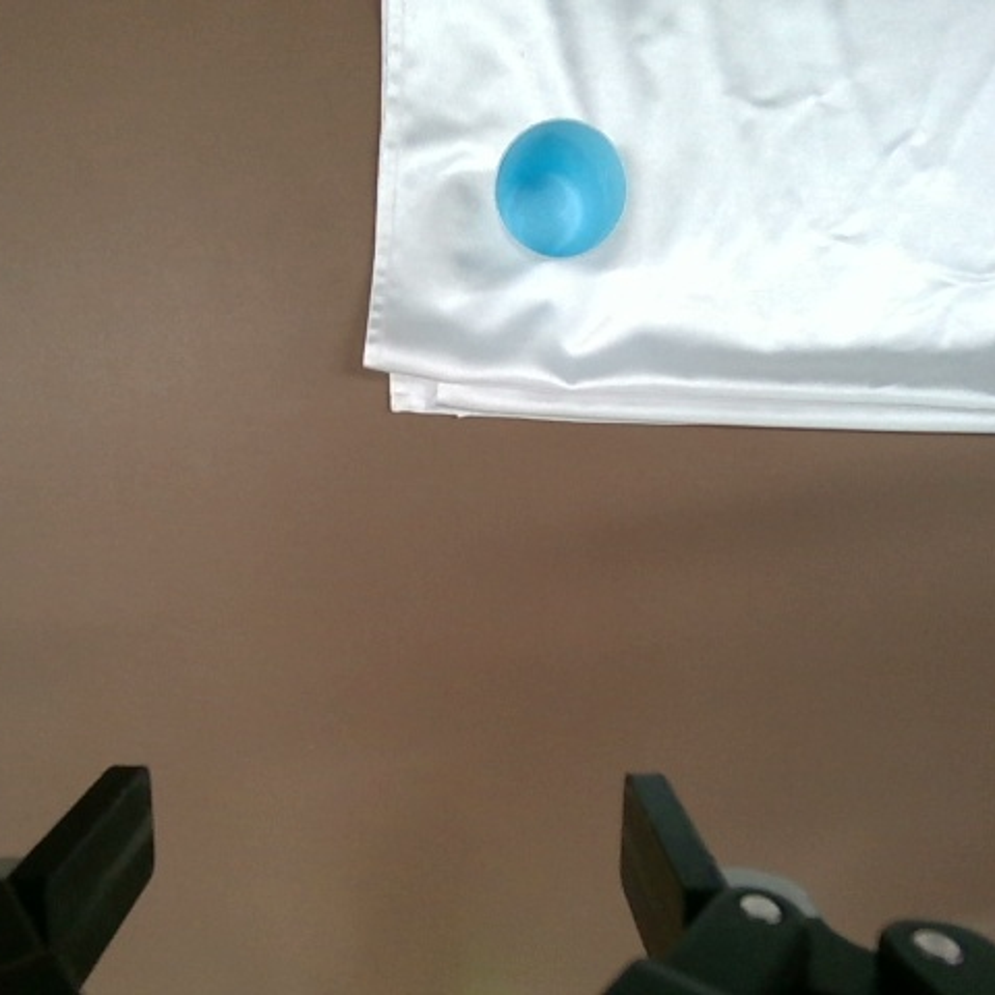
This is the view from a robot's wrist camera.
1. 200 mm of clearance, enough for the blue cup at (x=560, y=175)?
yes
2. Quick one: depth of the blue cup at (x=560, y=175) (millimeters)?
486
